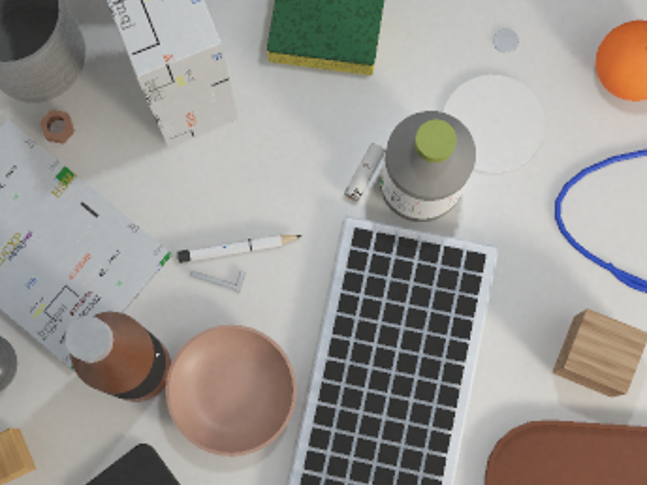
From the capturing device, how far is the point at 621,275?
3.447ft

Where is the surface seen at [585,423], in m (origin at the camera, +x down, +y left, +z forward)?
(0.147, -0.210, 1.020)

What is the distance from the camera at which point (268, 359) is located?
103.2 centimetres

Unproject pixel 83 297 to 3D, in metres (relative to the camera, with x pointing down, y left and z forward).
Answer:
(0.048, 0.205, 1.040)

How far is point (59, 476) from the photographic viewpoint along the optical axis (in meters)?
1.021

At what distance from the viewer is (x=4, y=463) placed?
987 mm

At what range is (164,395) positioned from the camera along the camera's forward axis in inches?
40.72

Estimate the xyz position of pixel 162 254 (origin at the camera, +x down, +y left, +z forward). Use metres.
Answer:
(0.010, 0.138, 1.047)

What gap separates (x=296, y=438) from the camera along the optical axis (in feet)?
3.375

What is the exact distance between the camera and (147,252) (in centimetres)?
104.7

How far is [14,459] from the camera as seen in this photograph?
987 millimetres

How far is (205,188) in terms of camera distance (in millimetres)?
1067
